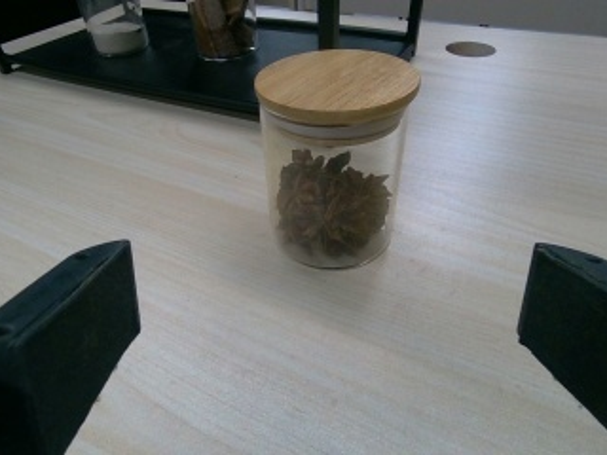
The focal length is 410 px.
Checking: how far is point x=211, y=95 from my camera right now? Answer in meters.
0.326
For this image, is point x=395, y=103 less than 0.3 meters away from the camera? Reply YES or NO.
YES
